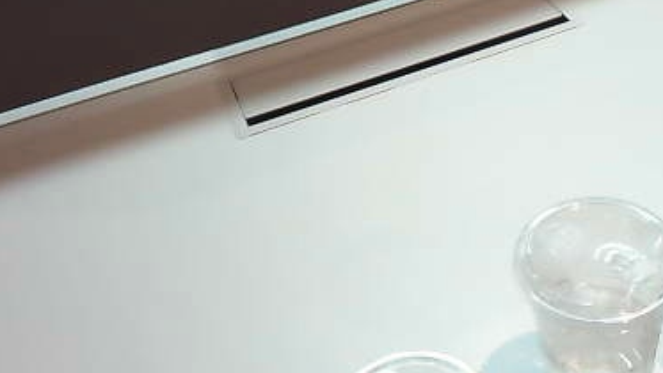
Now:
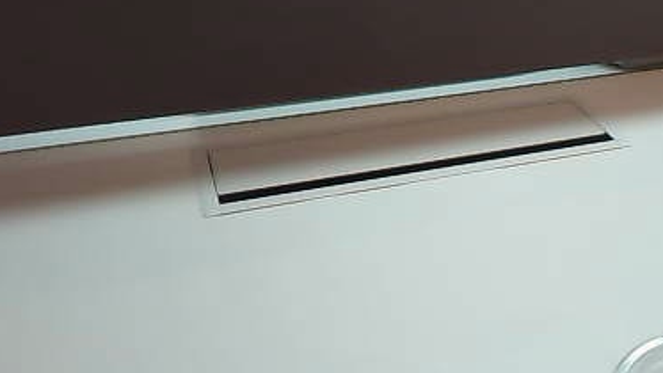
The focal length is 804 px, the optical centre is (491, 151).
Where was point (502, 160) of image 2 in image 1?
[475, 54]
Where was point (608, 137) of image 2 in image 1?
[565, 18]
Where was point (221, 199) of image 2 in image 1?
[249, 122]
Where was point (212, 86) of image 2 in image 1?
[223, 24]
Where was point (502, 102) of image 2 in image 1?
out of view
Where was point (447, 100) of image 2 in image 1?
[425, 2]
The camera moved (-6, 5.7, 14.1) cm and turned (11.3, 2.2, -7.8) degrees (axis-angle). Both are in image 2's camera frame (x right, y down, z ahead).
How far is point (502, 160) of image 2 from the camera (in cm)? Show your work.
Same point in image 1: (475, 54)
Lens distortion: small
Corrected for the turn = (475, 54) rotated by (-11.3, -2.2, 7.8) degrees = (447, 209)
Disparity in x = 447 - 502 = -55 px
Pixels from centre = 447 - 491 = -44 px
Depth = (focal length × move right - pixels from centre × move ahead) / disparity = (804 × (-6) - (-44) × 14.1) / (-55) = (-4824 - (-620.4)) / (-55) = -4203.6 / (-55) = 76.4 cm
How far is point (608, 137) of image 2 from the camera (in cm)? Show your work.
Same point in image 1: (565, 18)
Lens distortion: small
Corrected for the turn = (565, 18) rotated by (-11.3, -2.2, 7.8) degrees = (540, 186)
Disparity in x = 540 - 608 = -68 px
Pixels from centre = 540 - 491 = 49 px
Depth = (focal length × move right - pixels from centre × move ahead) / disparity = (804 × (-6) - 49 × 14.1) / (-68) = (-4824 - 690.9) / (-68) = -5514.9 / (-68) = 81.1 cm
